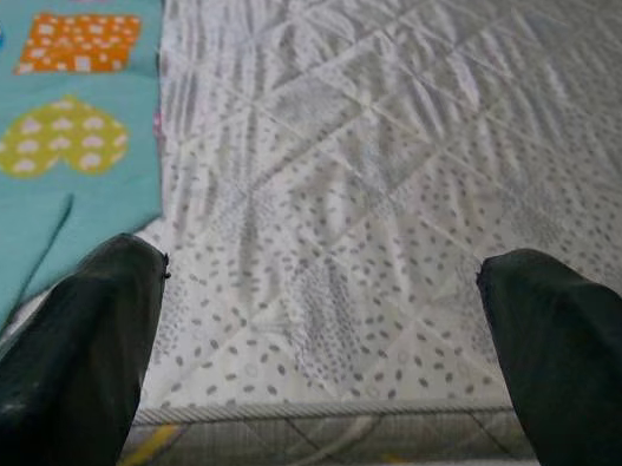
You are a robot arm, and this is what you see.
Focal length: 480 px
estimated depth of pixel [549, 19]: 0.73 metres
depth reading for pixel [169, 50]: 0.58 metres
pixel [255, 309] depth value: 0.40 metres
